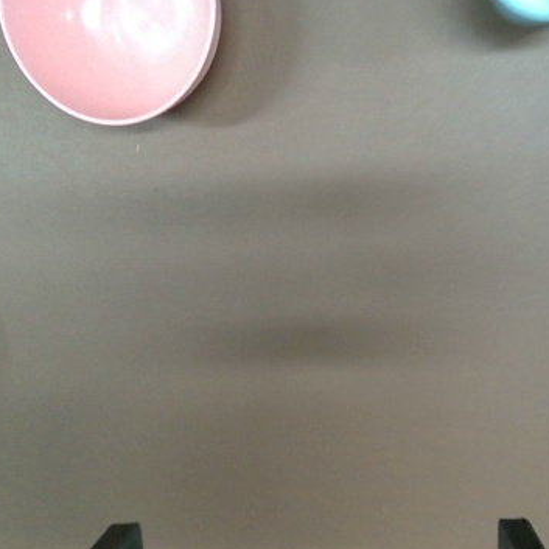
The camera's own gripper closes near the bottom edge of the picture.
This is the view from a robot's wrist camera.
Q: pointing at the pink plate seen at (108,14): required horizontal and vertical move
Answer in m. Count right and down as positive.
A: (-0.152, -0.223)
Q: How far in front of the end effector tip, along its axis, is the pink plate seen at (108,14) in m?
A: 0.252
